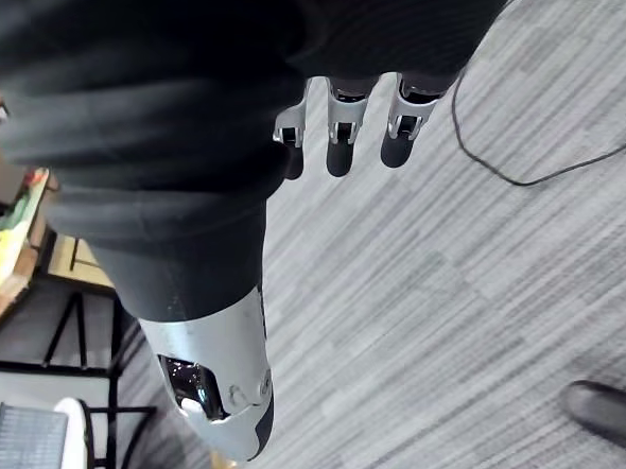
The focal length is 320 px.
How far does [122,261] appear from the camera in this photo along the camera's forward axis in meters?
0.061

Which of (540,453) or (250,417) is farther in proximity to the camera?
(540,453)

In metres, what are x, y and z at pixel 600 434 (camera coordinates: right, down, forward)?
(0.435, 0.304, 0.492)

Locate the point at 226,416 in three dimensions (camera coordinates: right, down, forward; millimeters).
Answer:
(-28, 59, 100)

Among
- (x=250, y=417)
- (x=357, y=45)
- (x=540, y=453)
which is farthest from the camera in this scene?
(x=540, y=453)

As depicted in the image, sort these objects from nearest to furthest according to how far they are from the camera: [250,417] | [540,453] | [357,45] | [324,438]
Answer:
[357,45]
[250,417]
[540,453]
[324,438]

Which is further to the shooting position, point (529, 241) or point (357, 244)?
point (357, 244)

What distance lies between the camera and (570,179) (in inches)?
25.37

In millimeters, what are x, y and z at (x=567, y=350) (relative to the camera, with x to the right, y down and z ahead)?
(427, 196, 558)

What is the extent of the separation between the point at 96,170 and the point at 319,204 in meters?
1.096

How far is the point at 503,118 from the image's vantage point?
0.781 metres

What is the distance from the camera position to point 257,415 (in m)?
0.108

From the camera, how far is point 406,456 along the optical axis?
0.659 metres

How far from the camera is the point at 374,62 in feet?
0.238

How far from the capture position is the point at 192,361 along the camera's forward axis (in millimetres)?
88

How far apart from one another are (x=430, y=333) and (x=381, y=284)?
0.174m

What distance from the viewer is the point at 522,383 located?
22.89 inches

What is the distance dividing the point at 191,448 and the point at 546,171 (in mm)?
1410

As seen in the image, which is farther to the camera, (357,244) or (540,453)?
(357,244)

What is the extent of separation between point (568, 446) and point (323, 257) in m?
0.690

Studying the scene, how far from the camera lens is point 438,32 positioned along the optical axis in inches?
2.61

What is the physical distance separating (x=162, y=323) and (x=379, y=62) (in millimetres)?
77

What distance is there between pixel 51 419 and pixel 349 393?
95.5 centimetres
